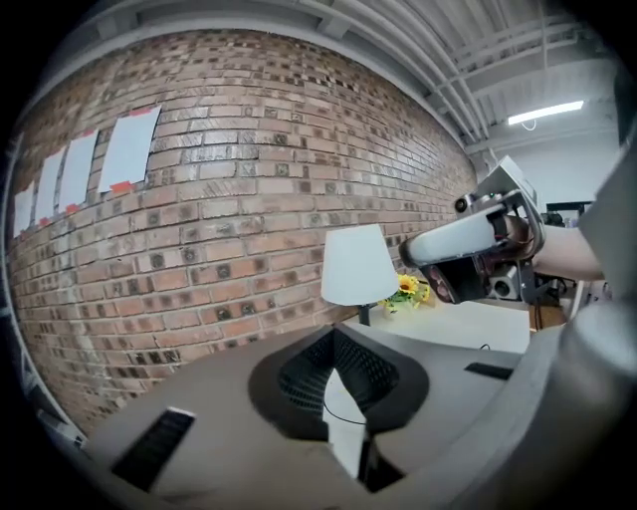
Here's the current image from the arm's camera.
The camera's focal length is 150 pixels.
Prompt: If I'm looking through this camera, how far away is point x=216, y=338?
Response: About 36.2 centimetres

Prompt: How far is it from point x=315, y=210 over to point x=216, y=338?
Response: About 52.9 centimetres

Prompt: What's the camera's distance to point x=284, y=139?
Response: About 44.7 centimetres

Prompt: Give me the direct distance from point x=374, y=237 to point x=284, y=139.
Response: About 45.7 centimetres

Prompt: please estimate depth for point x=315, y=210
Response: About 51.2 centimetres

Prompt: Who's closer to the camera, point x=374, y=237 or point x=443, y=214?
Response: Point x=374, y=237

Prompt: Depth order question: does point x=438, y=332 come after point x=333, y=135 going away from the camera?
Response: No

